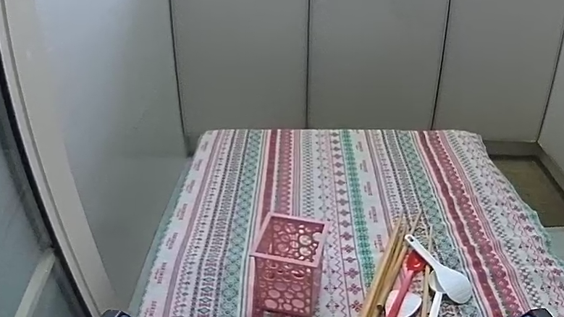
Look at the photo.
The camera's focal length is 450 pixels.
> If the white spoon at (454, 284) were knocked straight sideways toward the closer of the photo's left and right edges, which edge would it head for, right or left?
right
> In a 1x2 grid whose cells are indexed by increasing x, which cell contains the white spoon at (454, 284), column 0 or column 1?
column 1
